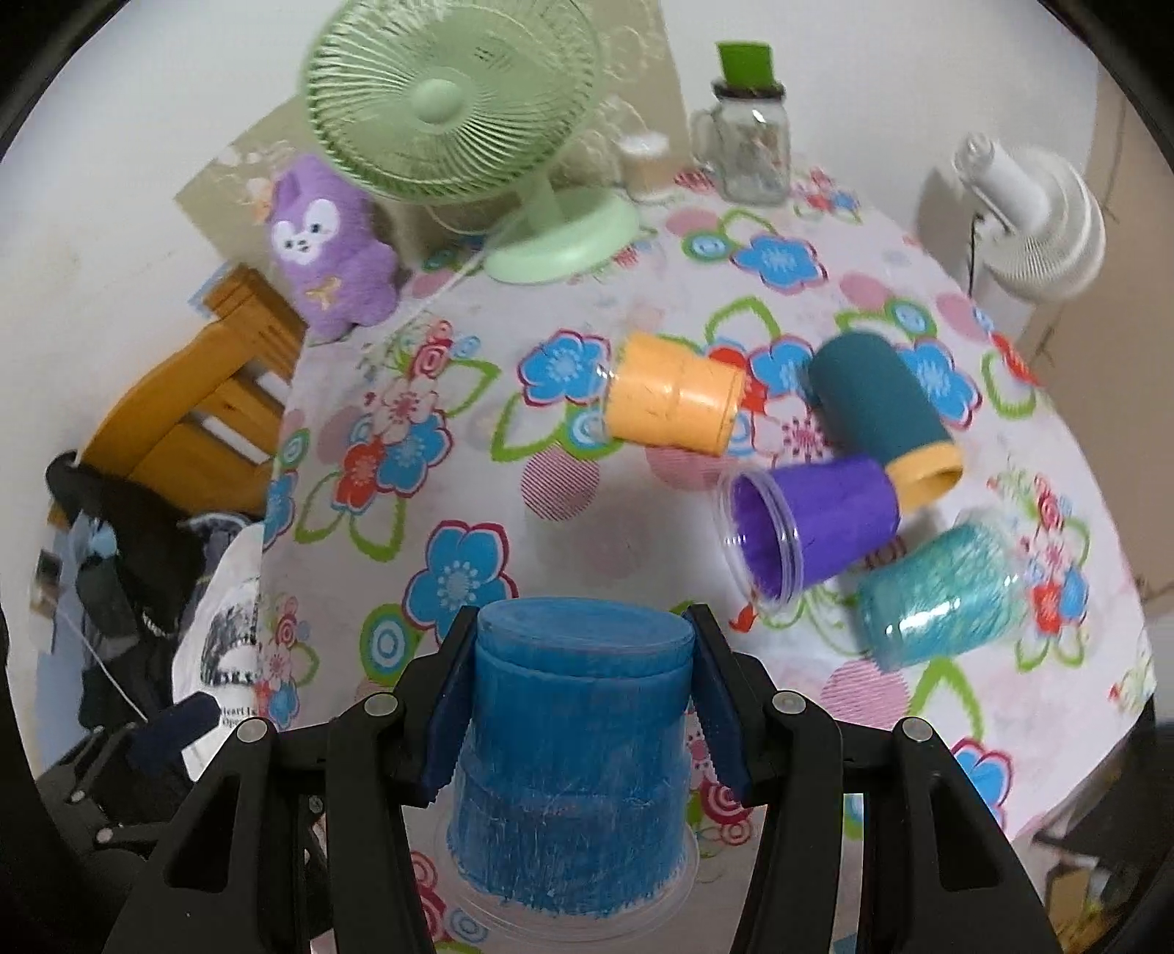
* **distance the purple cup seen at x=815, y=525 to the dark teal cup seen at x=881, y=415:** 3.5 in
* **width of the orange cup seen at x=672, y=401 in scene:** 2.8 in
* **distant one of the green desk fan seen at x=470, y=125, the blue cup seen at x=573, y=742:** the green desk fan
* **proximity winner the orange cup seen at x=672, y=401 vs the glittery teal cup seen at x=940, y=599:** the glittery teal cup
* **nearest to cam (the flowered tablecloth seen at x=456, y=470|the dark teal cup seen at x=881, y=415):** the dark teal cup
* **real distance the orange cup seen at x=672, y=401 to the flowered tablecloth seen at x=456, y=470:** 6.7 in
